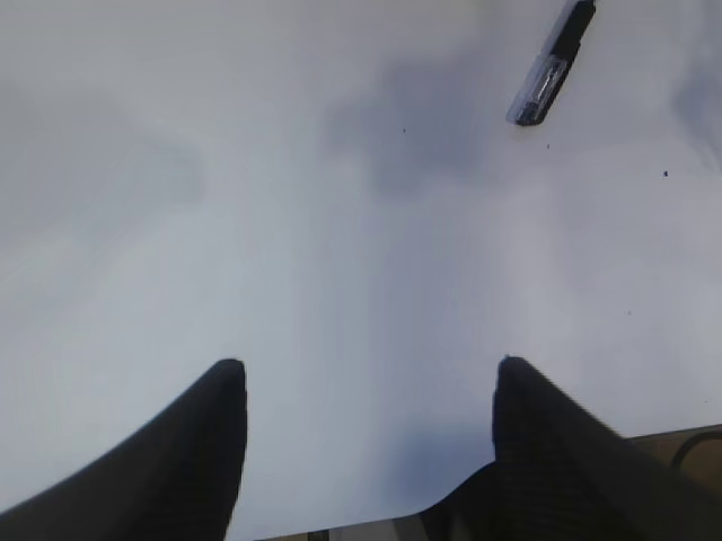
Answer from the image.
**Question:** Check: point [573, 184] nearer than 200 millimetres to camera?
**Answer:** No

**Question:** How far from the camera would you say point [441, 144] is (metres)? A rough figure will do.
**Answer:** ~0.28 metres

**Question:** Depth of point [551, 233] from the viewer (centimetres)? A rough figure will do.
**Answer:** ~30 centimetres

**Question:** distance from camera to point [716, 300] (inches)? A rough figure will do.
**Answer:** ~12 inches

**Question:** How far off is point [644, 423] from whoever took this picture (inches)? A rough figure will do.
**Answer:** ~12 inches

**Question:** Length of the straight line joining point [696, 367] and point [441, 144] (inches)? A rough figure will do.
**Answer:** ~8 inches

